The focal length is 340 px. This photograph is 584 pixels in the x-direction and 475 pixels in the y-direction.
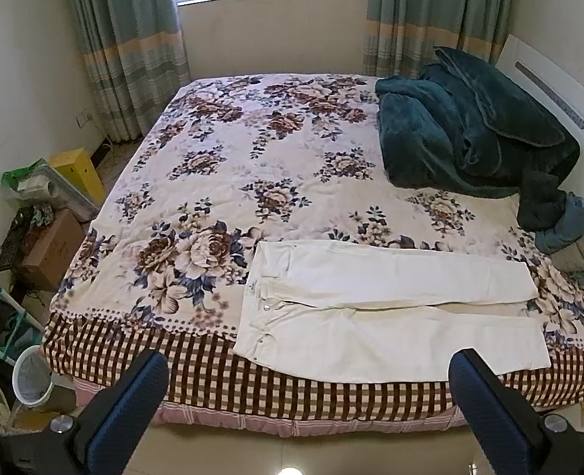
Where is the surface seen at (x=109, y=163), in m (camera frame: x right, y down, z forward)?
(-1.317, -0.541, 2.132)

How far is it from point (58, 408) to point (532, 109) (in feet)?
7.010

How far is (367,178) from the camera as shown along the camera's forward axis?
1.151 m

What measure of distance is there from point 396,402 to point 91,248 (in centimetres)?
104.0

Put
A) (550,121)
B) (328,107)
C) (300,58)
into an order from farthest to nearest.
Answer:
(300,58), (328,107), (550,121)

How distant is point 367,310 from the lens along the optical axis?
0.799m

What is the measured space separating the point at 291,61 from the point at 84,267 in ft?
5.444

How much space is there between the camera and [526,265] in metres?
0.873

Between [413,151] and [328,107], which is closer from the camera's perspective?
[413,151]

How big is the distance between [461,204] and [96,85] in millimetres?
2299

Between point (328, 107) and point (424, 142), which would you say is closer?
point (424, 142)

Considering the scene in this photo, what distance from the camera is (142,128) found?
7.031 feet

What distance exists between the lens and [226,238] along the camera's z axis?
3.224ft

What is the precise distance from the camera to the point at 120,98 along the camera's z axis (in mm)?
1956

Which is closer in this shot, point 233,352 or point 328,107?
point 233,352

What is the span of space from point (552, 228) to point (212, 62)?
6.773 feet

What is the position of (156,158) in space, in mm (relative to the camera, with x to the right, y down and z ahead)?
(-566, -332, 1302)

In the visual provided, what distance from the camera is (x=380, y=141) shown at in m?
1.225

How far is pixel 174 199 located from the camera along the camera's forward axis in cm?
111.3

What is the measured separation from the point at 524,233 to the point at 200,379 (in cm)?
110.9

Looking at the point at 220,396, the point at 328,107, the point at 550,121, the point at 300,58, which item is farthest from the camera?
the point at 300,58

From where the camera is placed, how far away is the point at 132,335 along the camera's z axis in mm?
781

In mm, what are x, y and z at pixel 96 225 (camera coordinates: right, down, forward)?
(-715, -50, 1088)
